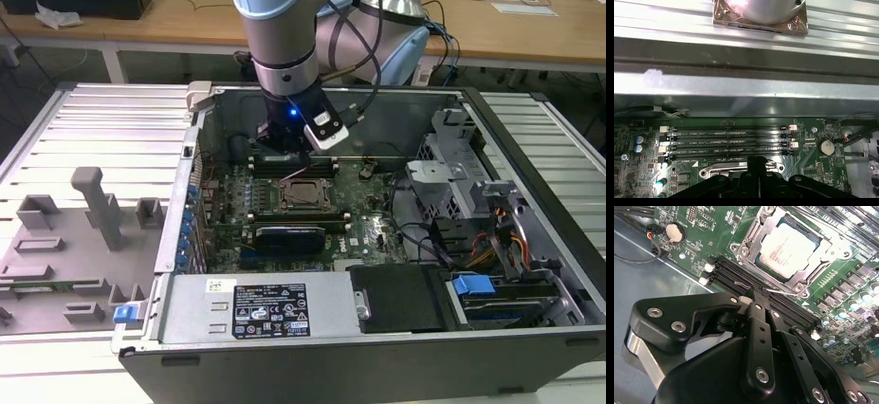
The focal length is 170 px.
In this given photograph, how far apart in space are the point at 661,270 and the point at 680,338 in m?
0.162

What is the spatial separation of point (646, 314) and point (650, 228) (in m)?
0.153

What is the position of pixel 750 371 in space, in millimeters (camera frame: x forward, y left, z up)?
(62, -2, -25)

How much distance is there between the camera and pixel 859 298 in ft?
0.556

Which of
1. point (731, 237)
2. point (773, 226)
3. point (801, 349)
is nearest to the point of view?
point (801, 349)

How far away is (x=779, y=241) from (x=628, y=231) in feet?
0.636

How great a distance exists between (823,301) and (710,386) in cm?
15.9

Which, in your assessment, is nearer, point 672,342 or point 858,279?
point 672,342

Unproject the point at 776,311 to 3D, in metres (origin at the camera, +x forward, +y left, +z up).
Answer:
(0.207, -0.039, -0.009)

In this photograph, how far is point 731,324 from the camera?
0.363 feet

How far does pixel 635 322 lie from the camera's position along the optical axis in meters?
0.065

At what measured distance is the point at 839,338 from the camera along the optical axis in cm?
20.6

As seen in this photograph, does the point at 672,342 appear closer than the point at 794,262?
Yes

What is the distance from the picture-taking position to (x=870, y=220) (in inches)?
5.14

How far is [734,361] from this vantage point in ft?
0.235

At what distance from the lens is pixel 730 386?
0.197 ft

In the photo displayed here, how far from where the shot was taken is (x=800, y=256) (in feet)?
0.510

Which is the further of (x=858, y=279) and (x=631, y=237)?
(x=631, y=237)

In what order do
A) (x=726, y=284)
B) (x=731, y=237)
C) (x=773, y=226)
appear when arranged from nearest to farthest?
(x=773, y=226)
(x=731, y=237)
(x=726, y=284)

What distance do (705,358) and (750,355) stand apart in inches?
0.72

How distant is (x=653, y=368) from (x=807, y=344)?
0.087 m

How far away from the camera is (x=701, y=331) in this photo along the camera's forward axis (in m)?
0.098

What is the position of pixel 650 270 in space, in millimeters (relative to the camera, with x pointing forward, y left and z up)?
(194, 113, 40)
